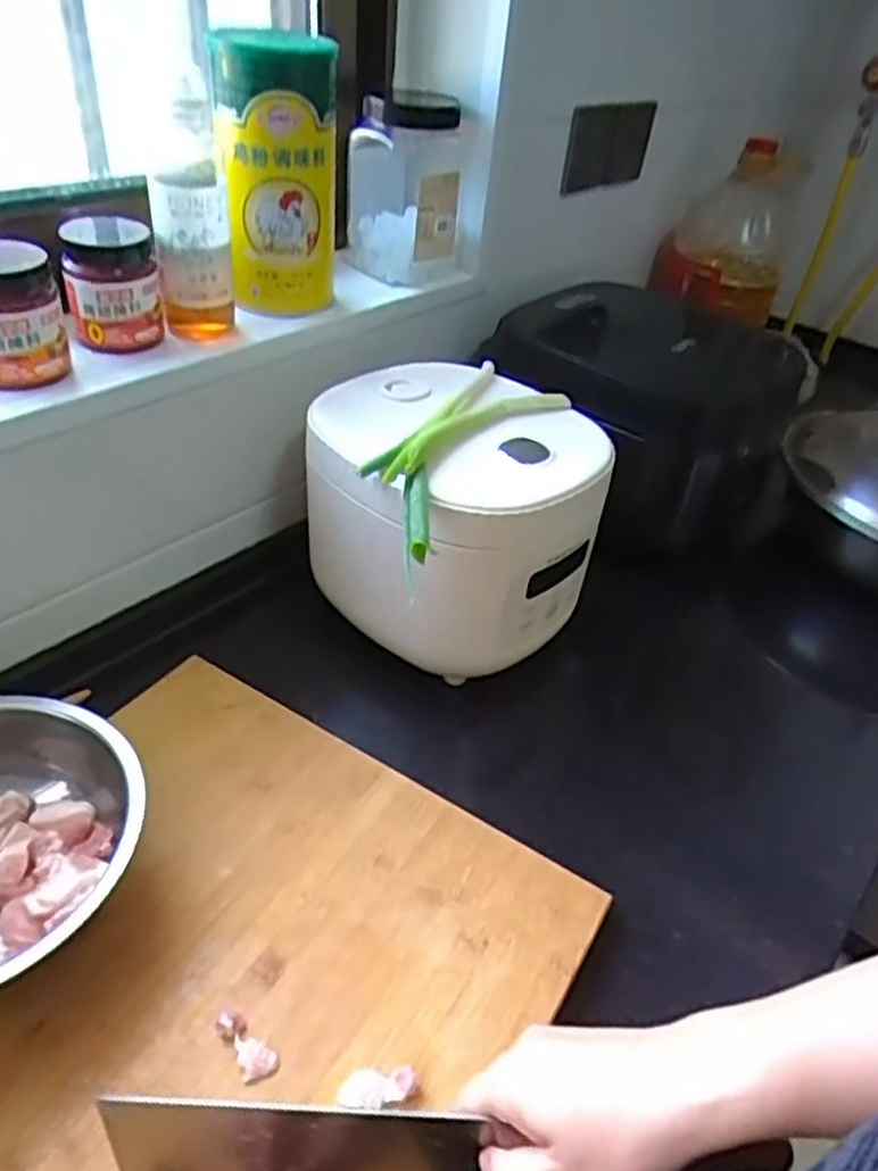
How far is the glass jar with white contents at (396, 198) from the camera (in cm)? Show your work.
Edge pixels: (403, 90), (403, 284)
Physical span ≈ 20.1 cm
Span in pixels = 284 - 90 = 194 px
Focal length ≈ 790 px
Distance = focal length × physical span / span in pixels = 790 × 20.1 / 194 = 81.9 cm
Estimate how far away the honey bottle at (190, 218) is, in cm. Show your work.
Edge pixels: (187, 63), (216, 338)
Physical span ≈ 22.7 cm
Span in pixels = √((216 - 187)² + (338 - 63)²) = 277 px
Distance = focal length × physical span / span in pixels = 790 × 22.7 / 277 = 64.7 cm
